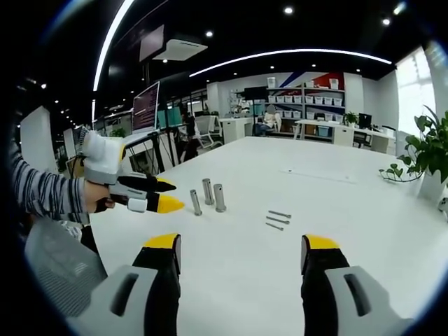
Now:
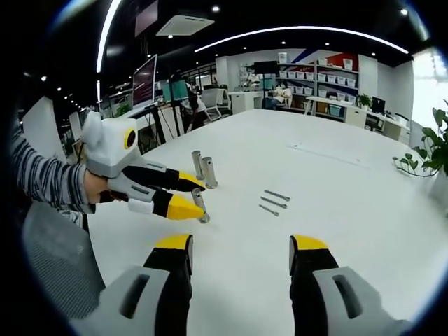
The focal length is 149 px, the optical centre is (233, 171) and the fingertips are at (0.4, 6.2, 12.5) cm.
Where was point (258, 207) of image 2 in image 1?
[264, 225]
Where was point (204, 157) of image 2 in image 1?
[215, 184]
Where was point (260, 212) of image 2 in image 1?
[265, 229]
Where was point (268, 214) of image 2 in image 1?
[273, 230]
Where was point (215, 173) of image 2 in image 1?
[224, 198]
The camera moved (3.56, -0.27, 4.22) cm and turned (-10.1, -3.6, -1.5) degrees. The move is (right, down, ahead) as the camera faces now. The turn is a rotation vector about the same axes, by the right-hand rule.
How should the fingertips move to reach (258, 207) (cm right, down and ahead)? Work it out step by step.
Match in image 1: (264, 225)
Lens distortion: too large to triangulate
Estimated depth ≈ 24.9 cm
Right of the camera ≈ 4.4 cm
Down from the camera ≈ 6.3 cm
Offset = (right, down, depth) - fingertips = (4.4, 6.3, 24.9) - (0.4, 6.2, 12.5) = (4.0, 0.1, 12.4) cm
Between the fingers? no
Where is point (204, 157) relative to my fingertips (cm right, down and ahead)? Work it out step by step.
Match in image 1: (215, 184)
Lens distortion: small
Corrected for the turn = (215, 184) rotated by (10.1, 3.6, 1.5) degrees = (224, 157)
Parallax in x = 224 - 204 = 20 px
Pixels from centre = 224 - 233 = -9 px
Depth = (focal length × move right - pixels from centre × move ahead) / parallax = (149 × 3.56 - (-9) × 4.22) / 20 = (530.44 - (-37.98)) / 20 = 568.42 / 20 = 28.4 cm
Right of the camera = (x - centre x) × depth / focal length = (204 - 233) × 28.4 / 149 = -5.5 cm
Down from the camera = (y - centre y) × depth / focal length = (157 - 171) × 28.4 / 149 = -2.7 cm
Offset = (right, down, depth) - fingertips = (-5.5, -2.7, 28.4) - (0.4, 6.2, 12.5) = (-5.9, -8.9, 15.9) cm
Between the fingers? no
